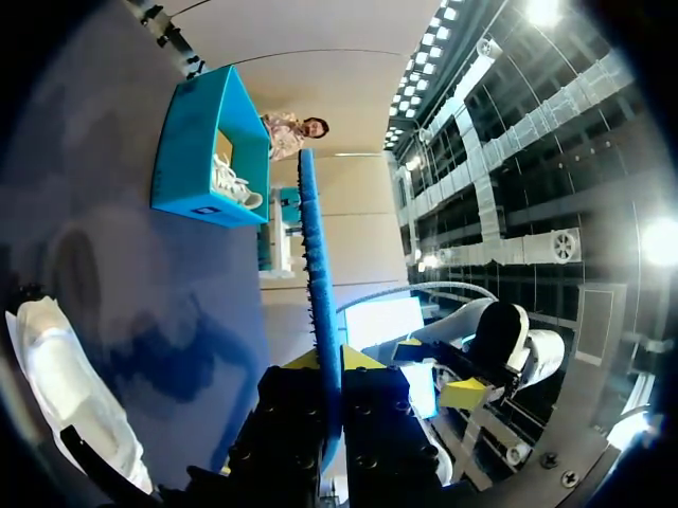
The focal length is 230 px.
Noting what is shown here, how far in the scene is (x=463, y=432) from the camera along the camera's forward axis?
3.922 meters

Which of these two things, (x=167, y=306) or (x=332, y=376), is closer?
(x=332, y=376)

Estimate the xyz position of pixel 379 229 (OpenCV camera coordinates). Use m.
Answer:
(0.485, -0.343, 2.486)

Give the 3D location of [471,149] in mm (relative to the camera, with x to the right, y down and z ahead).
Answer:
(2996, -2436, 3875)

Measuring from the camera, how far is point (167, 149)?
29.0 centimetres

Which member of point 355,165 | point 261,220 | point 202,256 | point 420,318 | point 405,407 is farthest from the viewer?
point 355,165

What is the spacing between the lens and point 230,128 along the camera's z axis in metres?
0.539

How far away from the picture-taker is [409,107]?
4772 millimetres

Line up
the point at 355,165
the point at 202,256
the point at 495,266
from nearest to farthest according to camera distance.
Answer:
the point at 202,256
the point at 355,165
the point at 495,266

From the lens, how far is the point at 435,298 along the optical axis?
235.72 inches

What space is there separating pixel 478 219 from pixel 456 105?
282.3cm

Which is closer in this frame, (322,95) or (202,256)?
(202,256)

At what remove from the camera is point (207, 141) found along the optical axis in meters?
0.291

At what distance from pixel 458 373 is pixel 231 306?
644 mm

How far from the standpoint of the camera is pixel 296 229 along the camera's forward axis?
186.8cm

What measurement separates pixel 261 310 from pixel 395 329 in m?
1.141

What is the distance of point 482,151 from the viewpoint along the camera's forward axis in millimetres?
3586

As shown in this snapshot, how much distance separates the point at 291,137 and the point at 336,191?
3.093ft

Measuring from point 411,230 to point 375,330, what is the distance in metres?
5.497

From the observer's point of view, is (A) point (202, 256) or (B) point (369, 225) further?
(B) point (369, 225)

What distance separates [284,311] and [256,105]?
2.175m

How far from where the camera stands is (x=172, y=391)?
28.5 cm

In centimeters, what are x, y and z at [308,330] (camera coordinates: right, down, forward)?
(-27.7, 70.7, 213.3)
